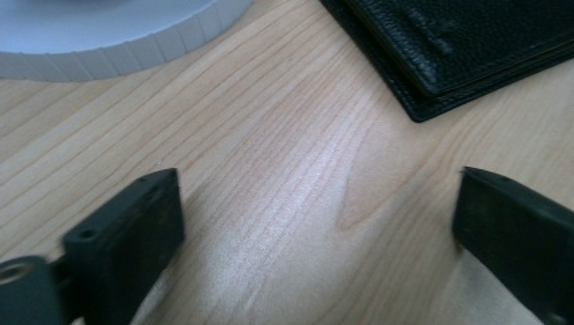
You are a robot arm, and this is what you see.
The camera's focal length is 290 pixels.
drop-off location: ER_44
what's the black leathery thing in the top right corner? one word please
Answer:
wallet
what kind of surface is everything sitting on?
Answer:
a light wood-grain tabletop
The surface at <186, 237> — depth?
Answer:
9.6 centimeters
Which has the lower depth value, the surface at <360, 114> or the surface at <167, 202>?
Answer:
The surface at <167, 202>
Compute the depth of the wallet near <466, 41> in camera coordinates.
Answer:
11.7 centimeters
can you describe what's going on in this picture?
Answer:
a gripper's two dark jaws come in from the left and right edges, open over a pale surface with nothing between them. there's a black leathery item at the top right and part of a round grey thing with a ridged edge at the top left.
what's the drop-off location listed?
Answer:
ER_44
